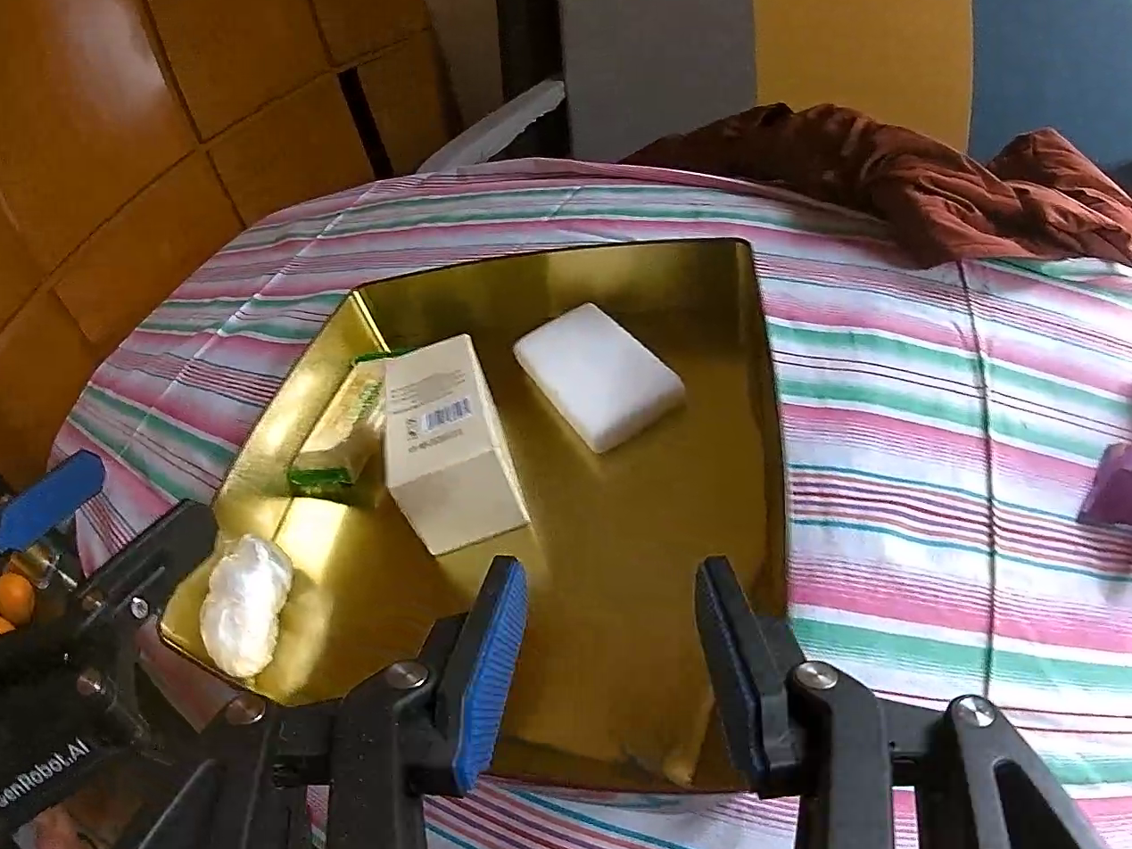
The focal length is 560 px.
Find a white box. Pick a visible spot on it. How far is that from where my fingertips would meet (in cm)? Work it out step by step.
Where the fingertips would meet: pixel (615, 577), depth ≈ 12.9 cm
White box: pixel (450, 475), depth ≈ 21.7 cm
Forward = object depth - fingertip depth = 21.7 - 12.9 = 8.8 cm
Right of the fingertips ≈ -6.5 cm
Down from the fingertips ≈ -1.6 cm
Straight-line distance = sqrt(forward^2 + right^2 + down^2) = sqrt(8.8^2 + (-6.5)^2 + (-1.6)^2) = 11.1 cm
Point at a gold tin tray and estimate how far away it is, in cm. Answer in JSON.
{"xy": [609, 704], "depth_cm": 18.9}
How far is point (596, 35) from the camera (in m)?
0.92
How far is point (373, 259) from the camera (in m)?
0.49
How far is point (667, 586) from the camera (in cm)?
21.9
